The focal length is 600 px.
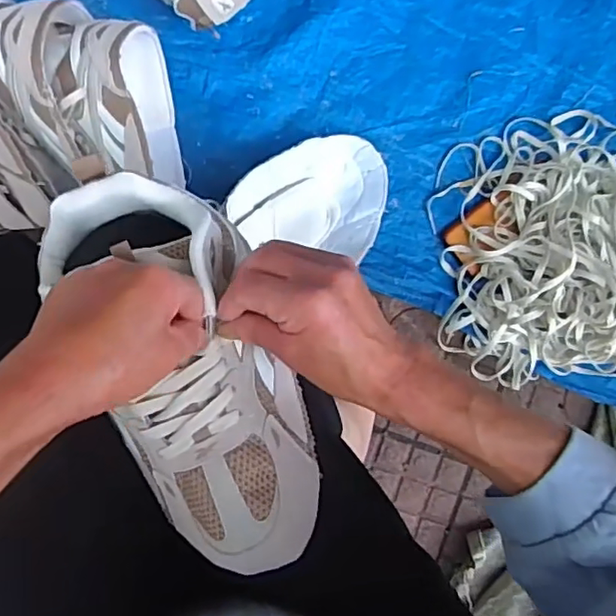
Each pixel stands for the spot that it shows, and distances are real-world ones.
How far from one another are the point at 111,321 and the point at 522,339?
0.585 metres

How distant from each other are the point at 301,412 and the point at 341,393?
8.0 centimetres

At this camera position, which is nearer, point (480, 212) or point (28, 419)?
point (28, 419)

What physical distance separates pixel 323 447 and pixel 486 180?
458mm

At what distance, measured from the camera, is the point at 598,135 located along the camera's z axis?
29.85 inches

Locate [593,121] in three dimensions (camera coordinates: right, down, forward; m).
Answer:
(0.361, -0.236, 0.752)

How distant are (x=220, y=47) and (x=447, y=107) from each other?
0.289m

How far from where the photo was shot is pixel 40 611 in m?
0.362

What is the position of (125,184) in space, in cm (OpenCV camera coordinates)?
(-11.0, -7.4, 35.8)

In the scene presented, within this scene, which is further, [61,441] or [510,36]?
[510,36]

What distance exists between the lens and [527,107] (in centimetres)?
75.7

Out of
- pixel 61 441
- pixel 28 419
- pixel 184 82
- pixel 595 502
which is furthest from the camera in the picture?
pixel 184 82

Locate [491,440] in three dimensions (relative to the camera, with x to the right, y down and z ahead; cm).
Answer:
(9.9, 7.1, 32.0)

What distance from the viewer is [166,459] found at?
1.146 feet

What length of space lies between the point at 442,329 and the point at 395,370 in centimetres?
43.8

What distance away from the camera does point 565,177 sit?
0.725 metres

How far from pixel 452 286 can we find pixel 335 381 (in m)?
0.467

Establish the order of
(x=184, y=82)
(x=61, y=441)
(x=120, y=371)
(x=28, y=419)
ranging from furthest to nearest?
(x=184, y=82) > (x=61, y=441) > (x=120, y=371) > (x=28, y=419)

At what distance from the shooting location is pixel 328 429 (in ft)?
1.392

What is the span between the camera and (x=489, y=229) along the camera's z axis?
0.730 metres

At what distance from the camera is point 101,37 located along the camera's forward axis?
1.853 ft

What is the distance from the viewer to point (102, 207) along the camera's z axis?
367 millimetres
